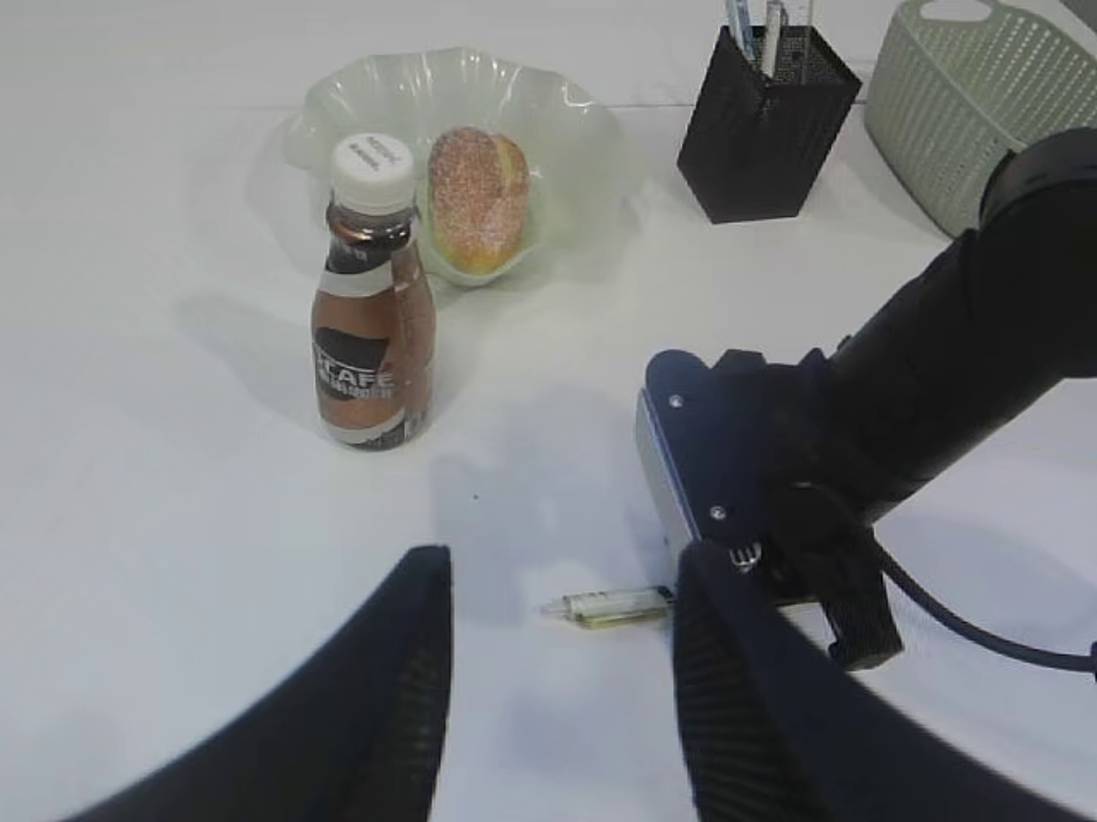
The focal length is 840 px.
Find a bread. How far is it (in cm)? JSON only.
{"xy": [477, 196], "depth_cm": 49.3}
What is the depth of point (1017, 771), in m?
0.381
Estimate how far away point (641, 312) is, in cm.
53.2
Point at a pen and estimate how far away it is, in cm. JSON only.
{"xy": [609, 603], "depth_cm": 40.1}
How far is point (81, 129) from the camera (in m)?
0.563
